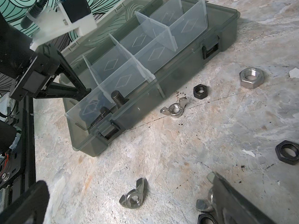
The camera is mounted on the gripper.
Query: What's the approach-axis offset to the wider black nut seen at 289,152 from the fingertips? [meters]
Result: About 0.057 m.
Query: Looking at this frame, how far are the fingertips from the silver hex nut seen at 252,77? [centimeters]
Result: About 21.8 cm.
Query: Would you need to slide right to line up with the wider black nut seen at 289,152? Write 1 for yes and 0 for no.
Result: 1
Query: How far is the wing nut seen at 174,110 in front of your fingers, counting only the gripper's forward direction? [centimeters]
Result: About 15.0 cm.
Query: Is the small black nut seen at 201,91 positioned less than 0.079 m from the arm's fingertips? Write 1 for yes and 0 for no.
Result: 0
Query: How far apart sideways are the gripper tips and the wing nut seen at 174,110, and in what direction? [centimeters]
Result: Right: 7.1 cm.
